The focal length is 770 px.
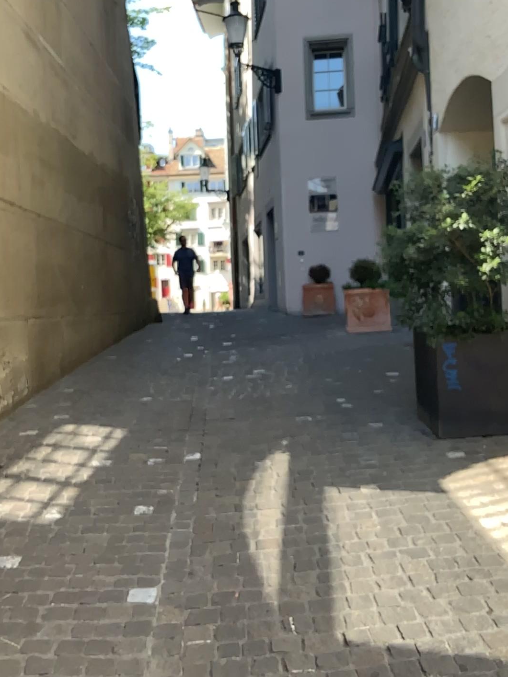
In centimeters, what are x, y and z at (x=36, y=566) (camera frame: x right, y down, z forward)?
(-86, 90, 312)

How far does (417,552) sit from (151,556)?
1066 mm

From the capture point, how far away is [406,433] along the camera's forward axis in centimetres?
461

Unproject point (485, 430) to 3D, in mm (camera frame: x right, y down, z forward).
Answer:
(1353, 533, 4555)

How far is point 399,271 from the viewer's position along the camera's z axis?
4.80m

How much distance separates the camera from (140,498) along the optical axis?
3.85 m

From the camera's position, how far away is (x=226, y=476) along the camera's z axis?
413 centimetres

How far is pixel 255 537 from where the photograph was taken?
3332mm

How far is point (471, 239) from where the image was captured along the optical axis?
4.41 m

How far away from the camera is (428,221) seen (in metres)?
4.64

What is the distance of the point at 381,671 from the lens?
232 cm

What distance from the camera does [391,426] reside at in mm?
4777

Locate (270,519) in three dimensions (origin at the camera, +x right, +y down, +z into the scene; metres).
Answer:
(0.07, 0.81, 3.51)

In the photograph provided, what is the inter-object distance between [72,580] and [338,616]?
1.04 meters
